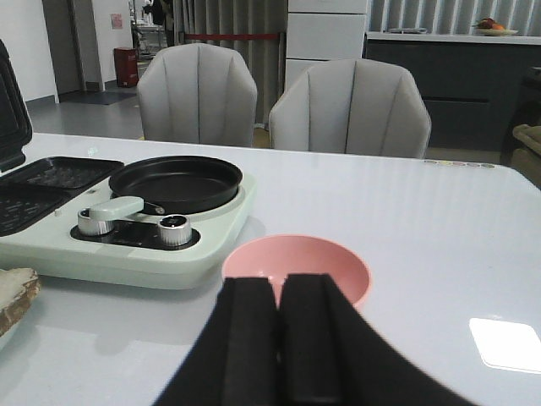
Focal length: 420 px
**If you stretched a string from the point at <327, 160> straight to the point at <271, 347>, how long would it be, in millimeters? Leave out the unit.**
795

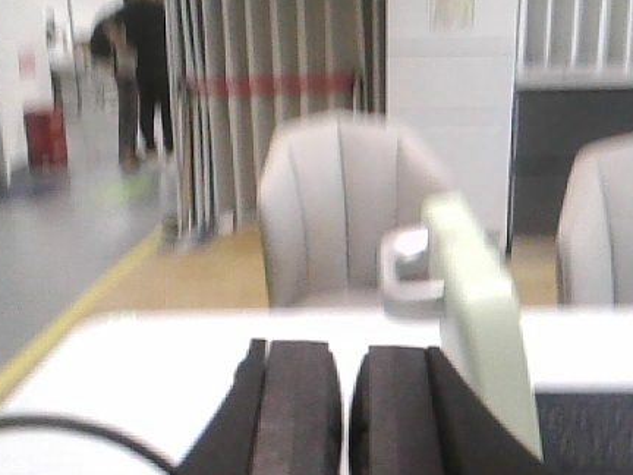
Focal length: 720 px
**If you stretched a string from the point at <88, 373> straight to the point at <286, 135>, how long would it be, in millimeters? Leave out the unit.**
1060

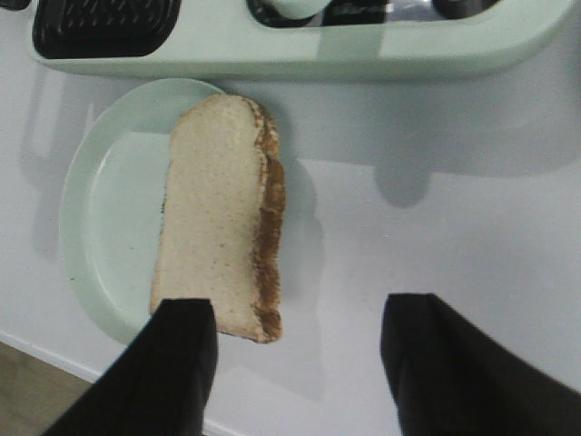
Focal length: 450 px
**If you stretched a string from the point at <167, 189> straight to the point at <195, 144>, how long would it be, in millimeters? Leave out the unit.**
38

